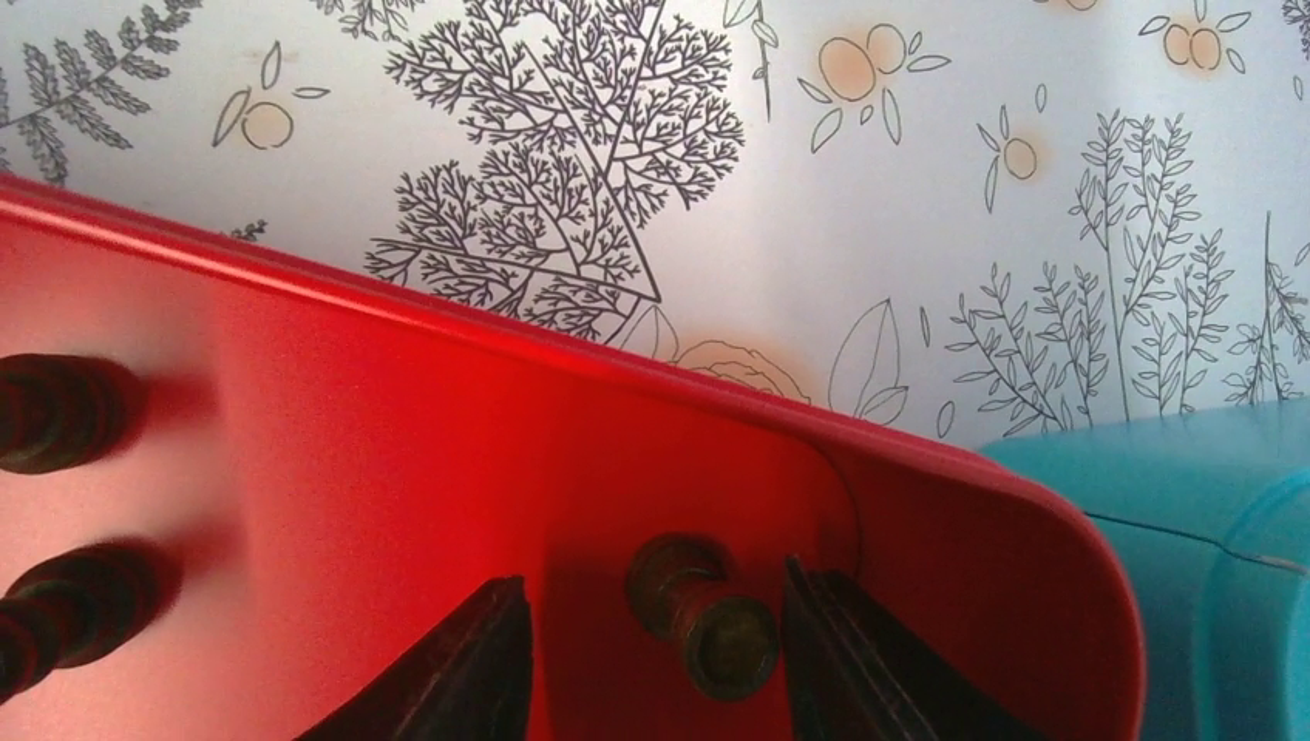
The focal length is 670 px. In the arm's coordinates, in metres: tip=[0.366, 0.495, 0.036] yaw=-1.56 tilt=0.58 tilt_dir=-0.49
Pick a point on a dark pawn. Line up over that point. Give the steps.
Dark pawn: pixel (61, 400)
Spot straight below the gripper: (671, 612)
Error right in the image ≈ -0.080 m
Error up in the image ≈ 0.031 m
Image right, in the arm's axes = (cos(yaw), sin(yaw)) = (cos(-1.56), sin(-1.56)) = (0.011, -1.000)
Image up, in the arm's axes = (-sin(yaw), cos(yaw)) = (1.000, 0.011)
Move = error right * image right + error up * image up = -0.080 * (0.011, -1.000) + 0.031 * (1.000, 0.011) = (0.030, 0.080) m
Goal = tip + move = (0.366, 0.495) + (0.030, 0.080) = (0.396, 0.575) m
Length of the move = sqrt(0.030^2 + 0.080^2) = 0.085 m
Already lined up (within 0.02 m)? 0.085 >= 0.02, so no
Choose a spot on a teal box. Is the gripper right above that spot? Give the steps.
Teal box: pixel (1188, 485)
Spot straight below the gripper: (671, 612)
Error right in the image ≈ 0.068 m
Error up in the image ≈ 0.018 m
Image right, in the arm's axes = (cos(yaw), sin(yaw)) = (cos(-1.56), sin(-1.56)) = (0.011, -1.000)
Image up, in the arm's axes = (-sin(yaw), cos(yaw)) = (1.000, 0.011)
Move = error right * image right + error up * image up = 0.068 * (0.011, -1.000) + 0.018 * (1.000, 0.011) = (0.019, -0.068) m
Goal = tip + move = (0.366, 0.495) + (0.019, -0.068) = (0.385, 0.427) m
Length of the move = sqrt(0.019^2 + (-0.068)^2) = 0.071 m
Lined up (within 0.02 m)? 0.071 >= 0.02, so no
